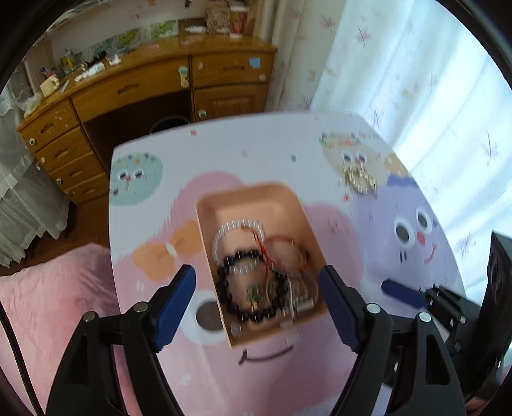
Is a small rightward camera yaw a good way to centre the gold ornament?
yes

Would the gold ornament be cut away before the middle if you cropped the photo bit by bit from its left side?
no

